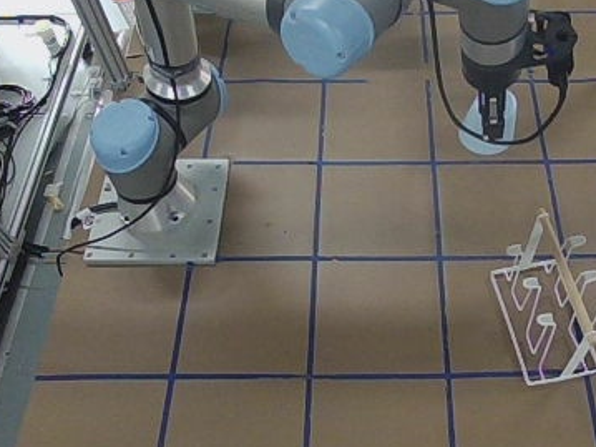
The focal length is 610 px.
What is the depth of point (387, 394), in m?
1.048
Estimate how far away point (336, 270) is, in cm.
117.1
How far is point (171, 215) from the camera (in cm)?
117.2
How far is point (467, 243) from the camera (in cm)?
119.4
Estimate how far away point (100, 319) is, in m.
1.117
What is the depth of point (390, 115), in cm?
136.7
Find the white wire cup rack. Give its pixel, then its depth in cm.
(542, 296), 113.9 cm
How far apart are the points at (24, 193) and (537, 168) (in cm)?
174.4
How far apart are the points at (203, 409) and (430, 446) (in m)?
0.386
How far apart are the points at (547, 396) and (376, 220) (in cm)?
47.0
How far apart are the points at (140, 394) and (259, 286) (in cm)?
28.2
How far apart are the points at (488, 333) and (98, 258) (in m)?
0.751
